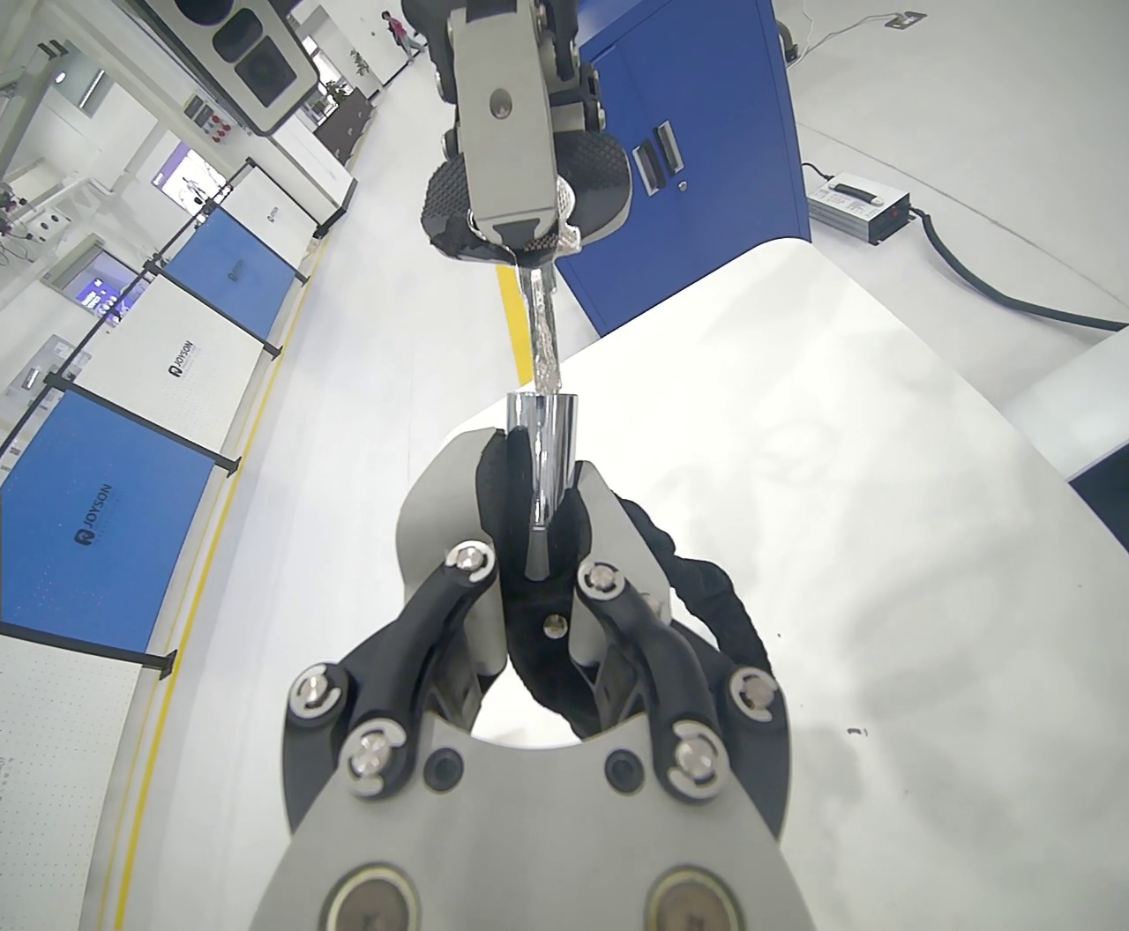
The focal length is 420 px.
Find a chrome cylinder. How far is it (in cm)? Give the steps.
Position in the image: (547, 418)
Endpoints: (542, 395), (542, 579)
Size in the image = 579 - 395 = 184 px
Real size ≈ 4.7 cm
Distance = focal length · real size / size in the image = 420 · 4.7 / 184 = 10.7 cm
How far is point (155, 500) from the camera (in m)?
2.551
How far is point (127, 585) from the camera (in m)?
2.255
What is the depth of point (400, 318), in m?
2.618
